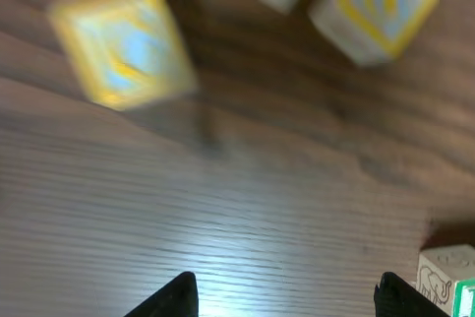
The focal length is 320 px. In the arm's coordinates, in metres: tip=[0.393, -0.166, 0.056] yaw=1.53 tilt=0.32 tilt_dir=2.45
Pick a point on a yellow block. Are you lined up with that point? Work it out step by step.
Yellow block: pixel (119, 34)
Where the gripper would land: (257, 221)
Error right in the picture: about -0.047 m
Error up in the picture: about 0.076 m
Picture right, in the arm's axes = (cos(yaw), sin(yaw)) = (cos(1.53), sin(1.53)) = (0.041, 0.999)
Picture up, in the arm's axes = (-sin(yaw), cos(yaw)) = (-0.999, 0.041)
Move = error right * picture right + error up * picture up = -0.047 * (0.041, 0.999) + 0.076 * (-0.999, 0.041) = (-0.078, -0.044) m
New position = tip + move = (0.393, -0.166) + (-0.078, -0.044) = (0.315, -0.210) m
Distance to move = sqrt((-0.078)^2 + (-0.044)^2) = 0.090 m
Lined up (within 0.02 m)? 0.090 >= 0.02, so no
